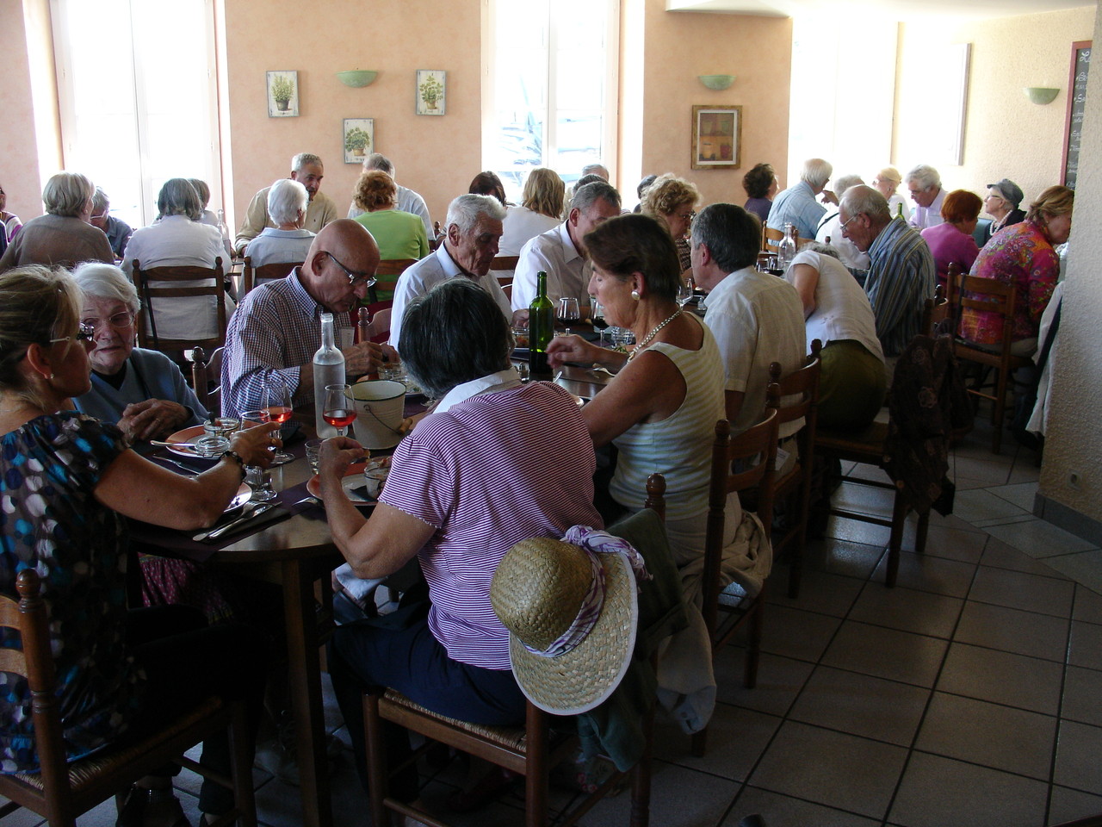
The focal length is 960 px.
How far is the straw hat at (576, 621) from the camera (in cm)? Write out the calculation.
Edges: (573, 526), (573, 715)
Physical size parallel to the image plane ≈ 29.7 cm
Size in the image = 715 - 526 = 189 px
Distance = focal length * physical size / size in the image = 960 * 29.7 / 189 = 150.9 cm
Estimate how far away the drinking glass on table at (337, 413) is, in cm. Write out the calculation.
Edges: (339, 384), (339, 436)
Physical size parallel to the image plane ≈ 11.2 cm
Size in the image = 436 - 384 = 52 px
Distance = focal length * physical size / size in the image = 960 * 11.2 / 52 = 206.8 cm
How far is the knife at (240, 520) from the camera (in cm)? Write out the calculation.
Edges: (193, 539), (278, 505)
Physical size parallel to the image plane ≈ 17.6 cm
Size in the image = sqrt((278 - 193)^2 + (539 - 505)^2) = 92 px
Distance = focal length * physical size / size in the image = 960 * 17.6 / 92 = 183.7 cm
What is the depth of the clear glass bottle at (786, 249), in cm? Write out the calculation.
Edges: (788, 222), (785, 271)
Physical size parallel to the image plane ≈ 25.9 cm
Size in the image = sqrt((788 - 785)^2 + (271 - 222)^2) = 49 px
Distance = focal length * physical size / size in the image = 960 * 25.9 / 49 = 507.4 cm
